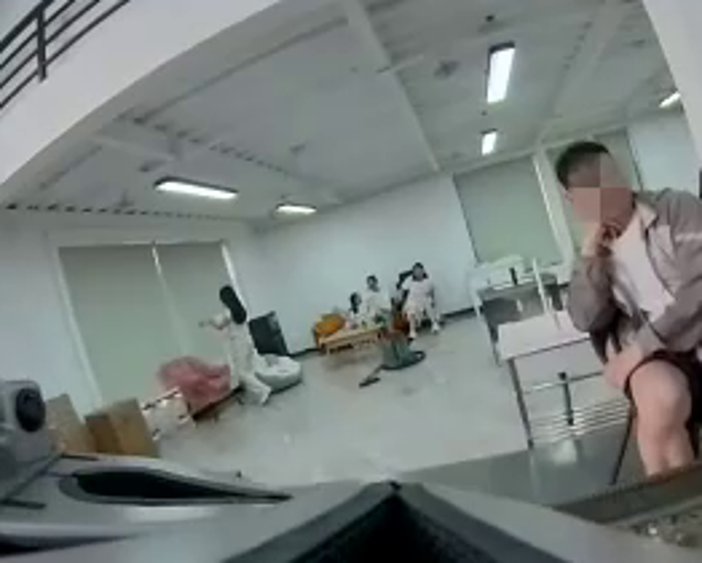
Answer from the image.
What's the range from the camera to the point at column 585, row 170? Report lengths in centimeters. 101.4 centimeters
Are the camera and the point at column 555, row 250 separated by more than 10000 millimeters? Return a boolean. false
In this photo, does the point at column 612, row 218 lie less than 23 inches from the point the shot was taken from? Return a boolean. false
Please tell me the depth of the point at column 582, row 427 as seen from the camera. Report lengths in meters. 1.704 meters
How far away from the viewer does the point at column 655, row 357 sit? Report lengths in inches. 31.9 inches
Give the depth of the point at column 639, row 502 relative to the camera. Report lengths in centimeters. 35.2 centimeters
